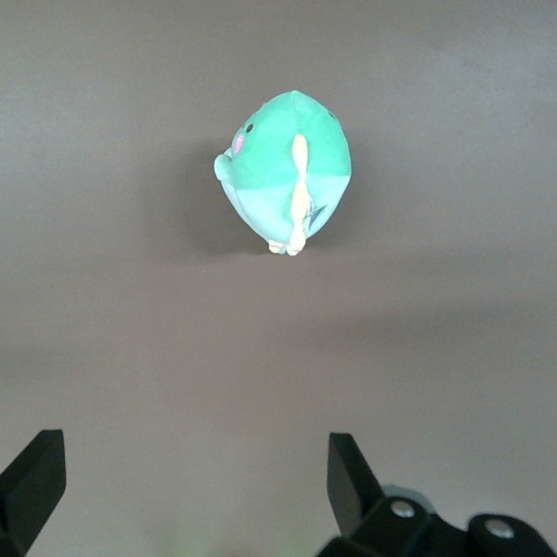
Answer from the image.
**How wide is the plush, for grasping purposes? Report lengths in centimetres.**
11.5 centimetres, roughly.

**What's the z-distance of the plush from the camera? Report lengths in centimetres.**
About 35.6 centimetres from the camera.

